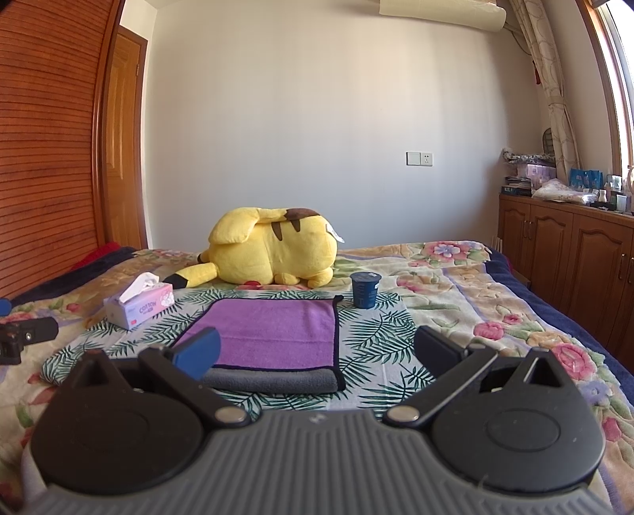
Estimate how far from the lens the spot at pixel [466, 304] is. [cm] The camera is 62.9 cm from the spot at pixel [466, 304].
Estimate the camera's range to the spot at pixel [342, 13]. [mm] I'd estimate 1408 mm.
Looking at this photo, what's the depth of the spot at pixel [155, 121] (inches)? About 66.3 in.
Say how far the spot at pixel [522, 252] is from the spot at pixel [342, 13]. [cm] Around 186.0 cm.
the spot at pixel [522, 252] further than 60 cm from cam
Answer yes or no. Yes
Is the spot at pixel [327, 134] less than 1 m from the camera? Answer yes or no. No
